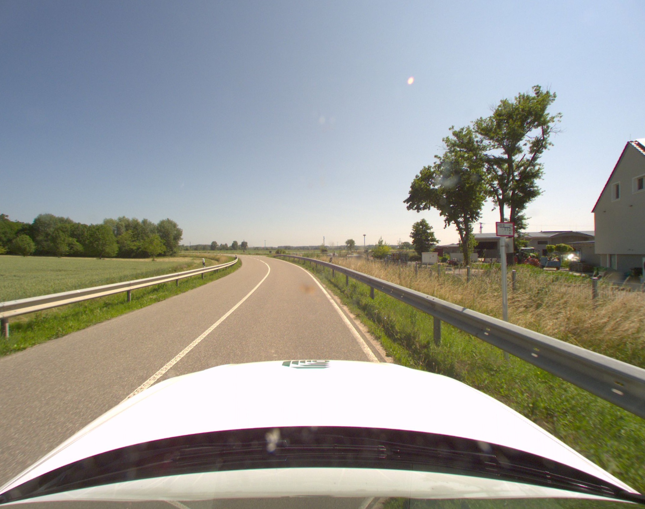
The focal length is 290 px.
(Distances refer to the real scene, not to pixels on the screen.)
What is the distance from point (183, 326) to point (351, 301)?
4635 millimetres

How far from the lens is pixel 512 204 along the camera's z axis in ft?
105

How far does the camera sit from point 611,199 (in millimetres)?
26760

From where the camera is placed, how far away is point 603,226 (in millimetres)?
28007

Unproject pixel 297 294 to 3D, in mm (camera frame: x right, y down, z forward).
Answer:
(-944, 1411, 10403)

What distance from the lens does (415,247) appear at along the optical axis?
214ft

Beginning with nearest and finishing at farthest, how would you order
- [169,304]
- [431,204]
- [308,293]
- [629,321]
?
[629,321]
[169,304]
[308,293]
[431,204]

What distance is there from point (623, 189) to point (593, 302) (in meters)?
27.2

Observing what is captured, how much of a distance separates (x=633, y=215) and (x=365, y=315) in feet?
93.6

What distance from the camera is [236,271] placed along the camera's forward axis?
24742 mm

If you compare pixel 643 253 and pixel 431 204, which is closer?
pixel 643 253

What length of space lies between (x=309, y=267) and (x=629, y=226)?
25.2 m

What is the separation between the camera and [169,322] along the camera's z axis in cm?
653

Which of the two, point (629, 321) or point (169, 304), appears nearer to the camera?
point (629, 321)

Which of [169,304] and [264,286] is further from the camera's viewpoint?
[264,286]

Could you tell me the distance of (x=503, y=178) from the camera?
31.5m

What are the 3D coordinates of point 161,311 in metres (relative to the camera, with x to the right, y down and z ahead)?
(-4.58, 1.60, 7.90)

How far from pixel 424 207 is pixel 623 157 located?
2046 centimetres

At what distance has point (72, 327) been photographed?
6.11 metres

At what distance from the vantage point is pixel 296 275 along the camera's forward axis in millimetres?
18051

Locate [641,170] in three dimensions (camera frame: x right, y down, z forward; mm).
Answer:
(23051, -6041, 22810)

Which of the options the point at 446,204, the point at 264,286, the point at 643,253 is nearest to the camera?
the point at 264,286

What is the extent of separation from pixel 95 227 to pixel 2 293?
78.0 m
